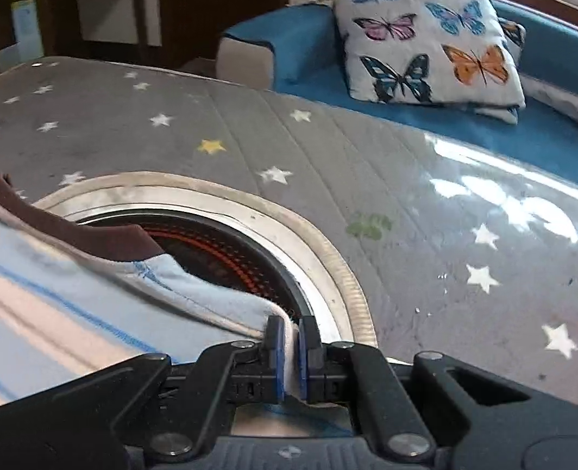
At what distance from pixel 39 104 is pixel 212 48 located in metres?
2.061

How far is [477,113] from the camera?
48.96 inches

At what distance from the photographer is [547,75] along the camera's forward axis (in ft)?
4.264

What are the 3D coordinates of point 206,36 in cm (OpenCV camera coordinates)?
(-50.3, -120.3, 222.2)

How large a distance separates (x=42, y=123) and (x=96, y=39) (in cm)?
257.9

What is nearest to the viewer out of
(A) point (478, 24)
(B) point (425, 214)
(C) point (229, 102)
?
(B) point (425, 214)

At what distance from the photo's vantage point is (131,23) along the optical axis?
2.205 meters

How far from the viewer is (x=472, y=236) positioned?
11.45 inches

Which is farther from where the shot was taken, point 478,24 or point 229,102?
point 478,24

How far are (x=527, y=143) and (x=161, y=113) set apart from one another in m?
1.170

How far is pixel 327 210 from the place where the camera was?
305 millimetres

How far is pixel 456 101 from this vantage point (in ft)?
3.922

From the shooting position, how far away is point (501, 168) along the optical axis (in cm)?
36.9

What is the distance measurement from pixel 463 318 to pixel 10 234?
0.944 ft

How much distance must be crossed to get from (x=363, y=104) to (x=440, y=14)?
1.511ft

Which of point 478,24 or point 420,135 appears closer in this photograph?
point 420,135

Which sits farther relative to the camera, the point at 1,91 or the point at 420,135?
the point at 1,91

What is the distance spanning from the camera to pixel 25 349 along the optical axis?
17.0 centimetres

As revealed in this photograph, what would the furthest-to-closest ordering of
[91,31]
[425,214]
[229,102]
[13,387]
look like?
[91,31] → [229,102] → [425,214] → [13,387]

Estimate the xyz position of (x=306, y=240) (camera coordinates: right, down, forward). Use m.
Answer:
(0.012, 0.004, 0.282)

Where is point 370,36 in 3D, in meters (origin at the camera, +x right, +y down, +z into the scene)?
(0.273, -0.665, 1.234)

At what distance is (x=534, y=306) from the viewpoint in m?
0.241

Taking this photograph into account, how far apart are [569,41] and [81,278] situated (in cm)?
174.6
